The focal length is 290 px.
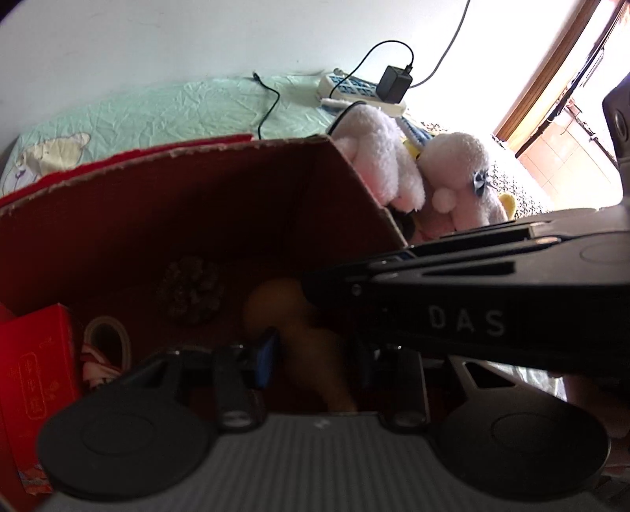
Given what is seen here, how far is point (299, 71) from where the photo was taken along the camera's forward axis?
0.53 metres

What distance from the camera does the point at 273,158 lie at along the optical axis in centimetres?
17.9

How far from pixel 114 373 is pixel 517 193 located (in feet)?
3.74

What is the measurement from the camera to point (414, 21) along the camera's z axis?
0.50 metres

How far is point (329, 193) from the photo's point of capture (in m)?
0.20

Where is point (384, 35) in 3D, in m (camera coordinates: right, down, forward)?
(0.139, -0.527, 0.518)

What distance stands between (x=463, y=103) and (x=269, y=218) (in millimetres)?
1019

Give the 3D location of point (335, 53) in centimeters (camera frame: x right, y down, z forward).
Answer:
(2.5, -45.5, 51.9)

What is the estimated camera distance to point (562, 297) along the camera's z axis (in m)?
0.03

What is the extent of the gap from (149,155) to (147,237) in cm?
6.9

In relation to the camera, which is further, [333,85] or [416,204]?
[333,85]

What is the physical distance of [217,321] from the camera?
0.23 metres

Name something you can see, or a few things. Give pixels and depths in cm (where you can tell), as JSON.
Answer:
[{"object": "pine cone", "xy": [189, 292], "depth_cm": 20.2}, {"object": "red box", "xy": [205, 221], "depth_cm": 19.8}, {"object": "blurred gourd", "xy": [291, 315]}]

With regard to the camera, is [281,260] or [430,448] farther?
[281,260]

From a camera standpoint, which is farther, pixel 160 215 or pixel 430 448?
pixel 160 215

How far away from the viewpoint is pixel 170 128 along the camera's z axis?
13.37 inches

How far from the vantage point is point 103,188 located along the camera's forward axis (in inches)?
4.99

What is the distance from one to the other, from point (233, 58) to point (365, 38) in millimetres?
300
